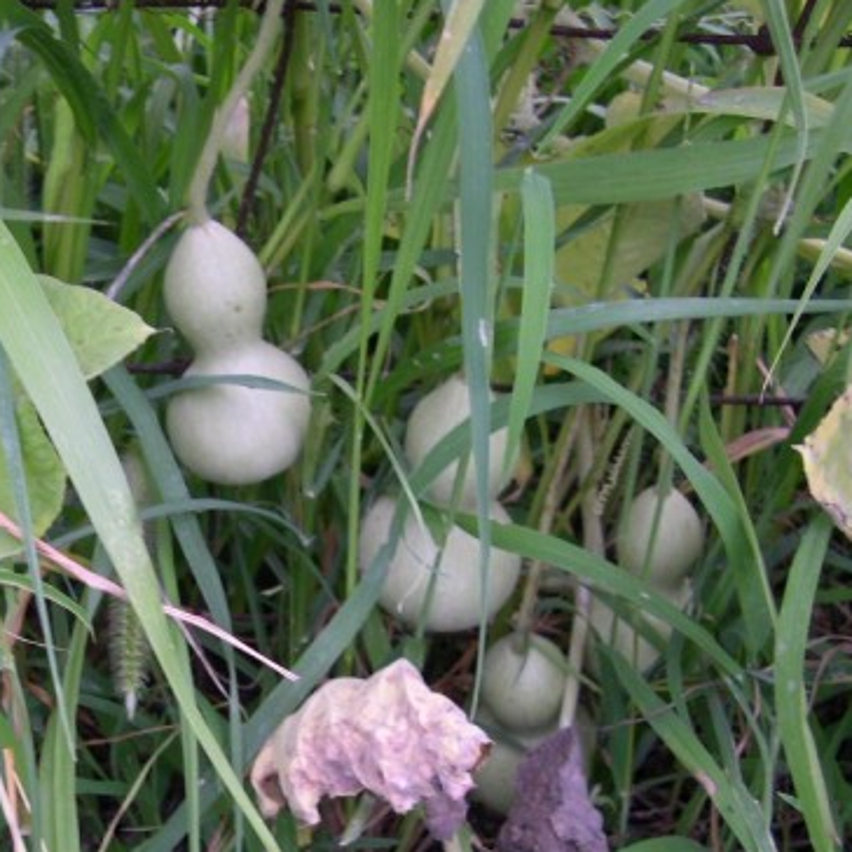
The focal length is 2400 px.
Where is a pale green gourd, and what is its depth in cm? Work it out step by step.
Pixel: (230, 349)
Edges: (204, 223), (251, 483)
Size in pixels = √((251 - 204)² + (483 - 223)²) = 264 px
Physical size ≈ 11.9 cm
Depth = focal length · physical size / size in pixels = 2400 · 11.9 / 264 = 108.2 cm
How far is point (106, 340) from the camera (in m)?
0.899
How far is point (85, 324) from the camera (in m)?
0.904
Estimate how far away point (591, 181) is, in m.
1.019
